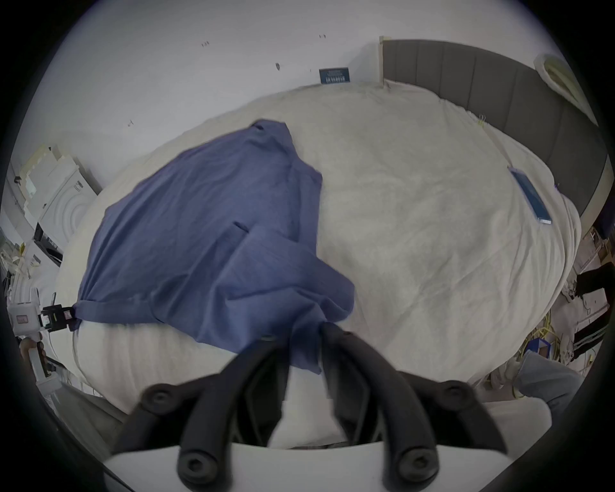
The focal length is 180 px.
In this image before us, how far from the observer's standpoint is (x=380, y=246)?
0.178 m

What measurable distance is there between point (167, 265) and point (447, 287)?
1.137ft

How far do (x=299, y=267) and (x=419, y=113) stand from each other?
51.9 cm

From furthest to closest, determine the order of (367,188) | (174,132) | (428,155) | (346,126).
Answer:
(174,132)
(346,126)
(428,155)
(367,188)

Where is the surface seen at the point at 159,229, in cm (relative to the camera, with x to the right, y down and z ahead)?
(-26.5, -3.0, 25.5)

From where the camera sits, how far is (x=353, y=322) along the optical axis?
14.5cm

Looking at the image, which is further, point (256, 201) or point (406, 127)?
point (406, 127)

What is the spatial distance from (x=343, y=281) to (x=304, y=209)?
0.311 feet

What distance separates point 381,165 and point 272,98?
780 millimetres

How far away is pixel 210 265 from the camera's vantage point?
8.04 inches

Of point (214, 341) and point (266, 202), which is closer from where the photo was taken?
point (214, 341)

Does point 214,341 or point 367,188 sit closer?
point 214,341

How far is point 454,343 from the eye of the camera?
0.115 meters

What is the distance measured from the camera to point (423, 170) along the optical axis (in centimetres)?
22.9

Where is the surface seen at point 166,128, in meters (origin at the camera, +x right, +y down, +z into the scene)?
(-0.867, -0.719, 0.731)

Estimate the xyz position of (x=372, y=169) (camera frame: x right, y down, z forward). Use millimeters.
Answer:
(95, -114, 244)

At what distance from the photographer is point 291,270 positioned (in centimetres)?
17.8

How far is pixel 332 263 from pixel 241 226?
0.424 feet

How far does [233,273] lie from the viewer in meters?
0.186

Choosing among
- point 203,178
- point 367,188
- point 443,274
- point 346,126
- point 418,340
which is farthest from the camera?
point 346,126

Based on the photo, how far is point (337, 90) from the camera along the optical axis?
1.927ft

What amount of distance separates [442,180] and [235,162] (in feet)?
1.127

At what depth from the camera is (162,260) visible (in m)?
0.216
